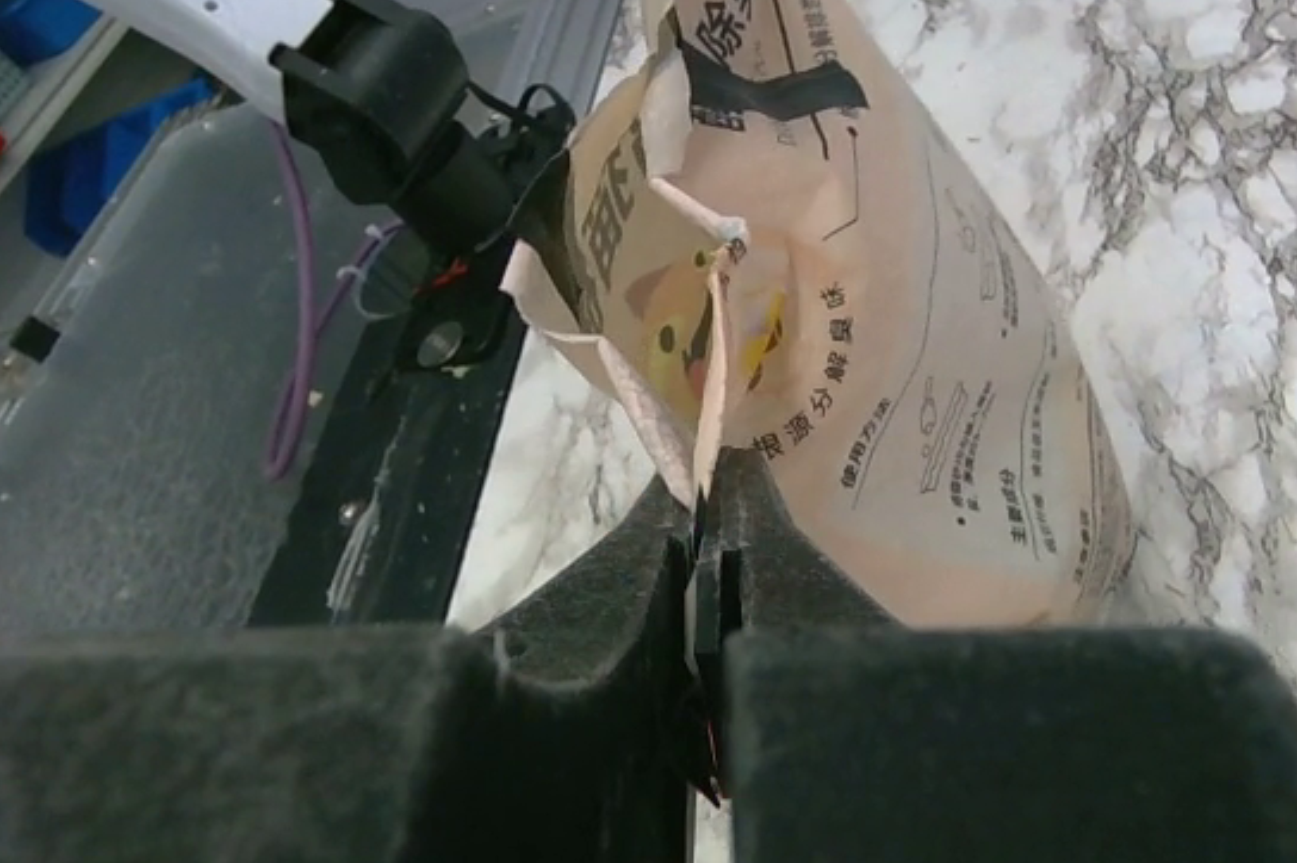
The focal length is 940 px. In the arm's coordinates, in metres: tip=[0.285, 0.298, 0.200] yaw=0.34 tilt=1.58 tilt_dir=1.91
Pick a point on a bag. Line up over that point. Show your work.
Bag: at (802, 287)
Spot straight below the gripper: (712, 460)
Error right in the picture ≈ 0.016 m
Error up in the picture ≈ 0.035 m
Picture right, in the arm's axes = (cos(yaw), sin(yaw)) = (cos(0.34), sin(0.34)) = (0.943, 0.333)
Picture up, in the arm's axes = (-sin(yaw), cos(yaw)) = (-0.333, 0.943)
Move = error right · picture right + error up · picture up = 0.016 · (0.943, 0.333) + 0.035 · (-0.333, 0.943) = (0.003, 0.038) m
Target = tip + move = (0.285, 0.298) + (0.003, 0.038) = (0.288, 0.336) m
Distance to move = √(0.003² + 0.038²) = 0.038 m
Already lined up (within 0.02 m)? 0.038 ≥ 0.02, so no
